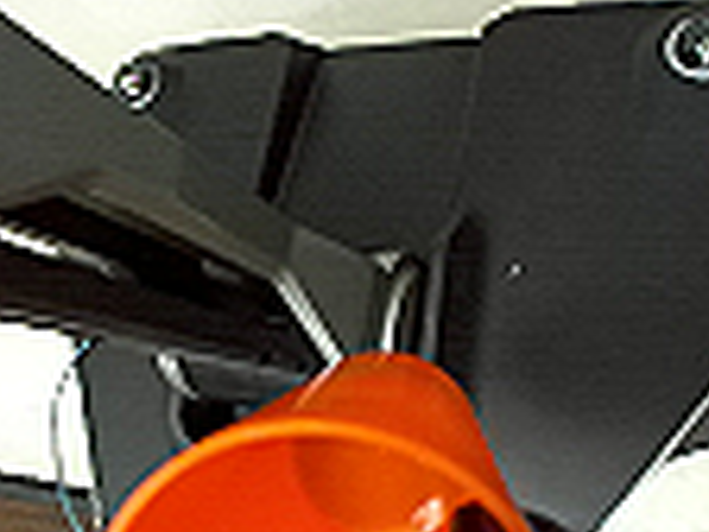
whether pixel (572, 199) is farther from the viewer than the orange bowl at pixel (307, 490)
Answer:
yes
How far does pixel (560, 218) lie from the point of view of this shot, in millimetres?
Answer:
413 mm
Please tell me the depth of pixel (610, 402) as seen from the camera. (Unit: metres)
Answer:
0.363 m
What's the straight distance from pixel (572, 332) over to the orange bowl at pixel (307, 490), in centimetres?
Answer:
26.9 cm
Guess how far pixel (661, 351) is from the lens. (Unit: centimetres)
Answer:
36.1 cm
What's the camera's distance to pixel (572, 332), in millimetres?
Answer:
385 mm
